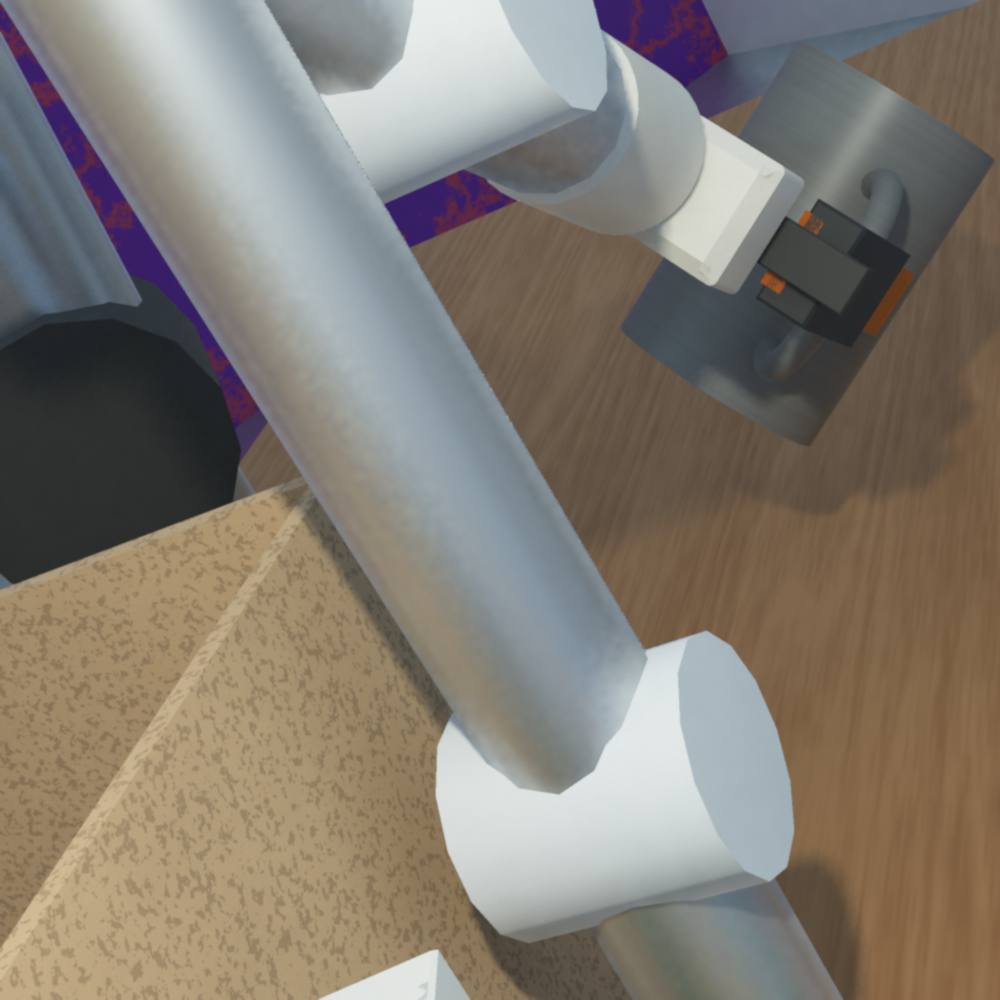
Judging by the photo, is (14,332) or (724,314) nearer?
(724,314)

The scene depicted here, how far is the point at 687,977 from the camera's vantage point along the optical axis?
1.551ft

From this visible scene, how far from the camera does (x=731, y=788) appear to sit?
17.97 inches

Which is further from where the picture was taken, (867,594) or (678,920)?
(867,594)

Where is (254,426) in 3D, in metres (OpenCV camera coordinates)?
(-0.456, -0.136, 4.043)

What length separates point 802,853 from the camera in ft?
2.259

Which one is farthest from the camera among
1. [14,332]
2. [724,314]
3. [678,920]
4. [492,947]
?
[14,332]

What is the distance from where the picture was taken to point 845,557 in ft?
2.777

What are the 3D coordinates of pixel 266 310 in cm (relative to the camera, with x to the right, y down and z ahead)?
(-4.4, -3.6, 40.9)

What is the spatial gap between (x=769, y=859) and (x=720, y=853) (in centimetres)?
2.1

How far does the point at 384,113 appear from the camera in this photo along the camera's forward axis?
44.4 cm

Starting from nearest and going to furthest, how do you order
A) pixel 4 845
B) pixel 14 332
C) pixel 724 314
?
pixel 4 845 → pixel 724 314 → pixel 14 332

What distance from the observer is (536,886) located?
46.1 cm

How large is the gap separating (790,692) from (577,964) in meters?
0.254

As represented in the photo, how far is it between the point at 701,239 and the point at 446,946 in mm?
198

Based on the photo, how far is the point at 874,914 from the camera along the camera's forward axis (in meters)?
0.643

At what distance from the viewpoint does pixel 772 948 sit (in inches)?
18.81

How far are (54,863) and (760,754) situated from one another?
0.736 feet

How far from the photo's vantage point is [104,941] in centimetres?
39.4

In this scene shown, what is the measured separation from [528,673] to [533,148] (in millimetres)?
123

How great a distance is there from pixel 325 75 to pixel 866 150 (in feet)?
1.024

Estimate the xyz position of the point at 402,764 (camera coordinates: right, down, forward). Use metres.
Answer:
(-0.022, 0.061, 0.500)
